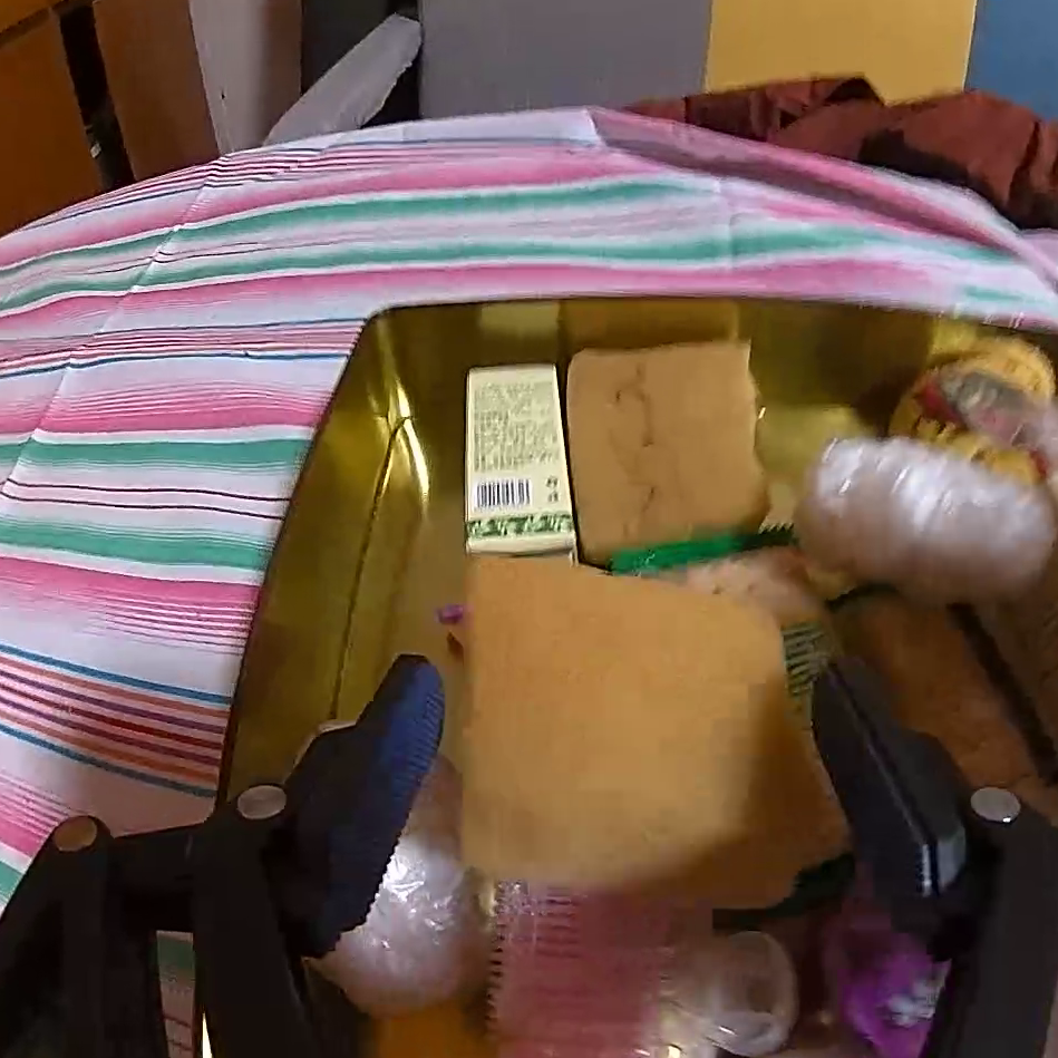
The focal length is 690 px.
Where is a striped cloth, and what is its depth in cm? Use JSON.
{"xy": [84, 395], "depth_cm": 25.0}
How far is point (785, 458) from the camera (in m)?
0.238
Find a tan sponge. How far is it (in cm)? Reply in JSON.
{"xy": [665, 439], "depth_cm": 20.4}
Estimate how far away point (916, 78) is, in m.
0.768
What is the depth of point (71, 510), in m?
0.210
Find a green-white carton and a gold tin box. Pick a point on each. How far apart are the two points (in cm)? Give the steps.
Green-white carton: pixel (514, 450), depth ~ 20.0 cm
Gold tin box: pixel (330, 551), depth ~ 18.0 cm
Difference across the image ~ 5.8 cm
Depth difference = 20.0 - 18.0 = 2.0 cm
Total distance = sqrt(difference across the image**2 + depth difference**2) = sqrt(5.8**2 + 2.0**2) = 6.1 cm
